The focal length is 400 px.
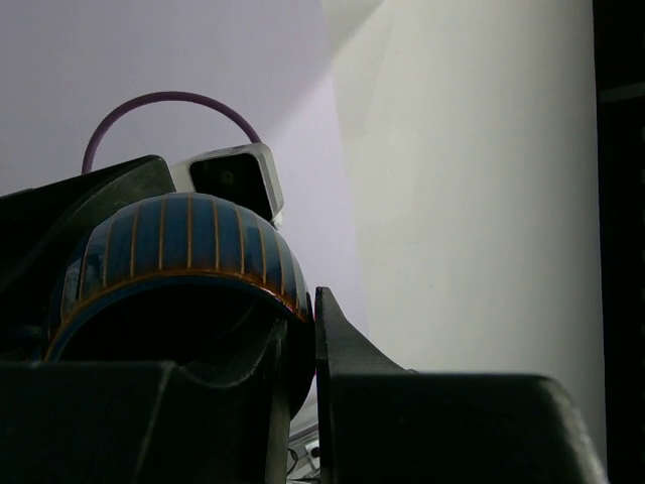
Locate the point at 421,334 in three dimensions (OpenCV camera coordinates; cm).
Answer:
(28.9, 25.7, 113.1)

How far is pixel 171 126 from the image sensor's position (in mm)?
730

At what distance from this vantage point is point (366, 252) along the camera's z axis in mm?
1010

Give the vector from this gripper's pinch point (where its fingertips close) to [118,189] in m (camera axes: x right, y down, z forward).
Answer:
(-0.077, -0.040, 0.011)

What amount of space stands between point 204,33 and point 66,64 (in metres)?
0.241

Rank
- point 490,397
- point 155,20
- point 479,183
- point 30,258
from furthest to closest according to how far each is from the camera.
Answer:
point 479,183, point 155,20, point 30,258, point 490,397

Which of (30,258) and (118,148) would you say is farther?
(118,148)

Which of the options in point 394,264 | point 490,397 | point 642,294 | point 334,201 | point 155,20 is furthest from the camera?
point 642,294

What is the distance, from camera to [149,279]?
0.328 ft

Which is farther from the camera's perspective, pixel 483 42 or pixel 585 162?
pixel 585 162

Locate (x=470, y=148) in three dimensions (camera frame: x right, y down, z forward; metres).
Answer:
(0.422, -0.271, 1.113)

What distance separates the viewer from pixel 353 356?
0.082 meters

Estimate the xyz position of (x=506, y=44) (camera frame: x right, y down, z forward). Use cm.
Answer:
(52.6, -56.7, 110.8)

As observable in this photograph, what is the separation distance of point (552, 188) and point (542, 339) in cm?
53.1

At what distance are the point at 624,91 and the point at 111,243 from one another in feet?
6.094

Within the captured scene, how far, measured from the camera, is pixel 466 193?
3.717 ft

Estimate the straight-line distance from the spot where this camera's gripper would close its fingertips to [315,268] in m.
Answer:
0.752

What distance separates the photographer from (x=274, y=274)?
11.4 cm

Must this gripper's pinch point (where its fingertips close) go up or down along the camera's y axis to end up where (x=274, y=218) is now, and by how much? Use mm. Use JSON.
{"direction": "up", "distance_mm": 33}

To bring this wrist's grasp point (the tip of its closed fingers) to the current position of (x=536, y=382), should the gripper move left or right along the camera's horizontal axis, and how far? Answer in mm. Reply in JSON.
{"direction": "right", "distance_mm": 24}

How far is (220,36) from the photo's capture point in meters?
0.744

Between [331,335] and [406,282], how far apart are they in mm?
1020

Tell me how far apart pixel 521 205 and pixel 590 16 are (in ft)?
2.137

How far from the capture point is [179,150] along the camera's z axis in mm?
741

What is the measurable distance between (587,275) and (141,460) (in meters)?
1.737

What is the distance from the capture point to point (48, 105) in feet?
2.113

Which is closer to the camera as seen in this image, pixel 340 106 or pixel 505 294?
pixel 340 106
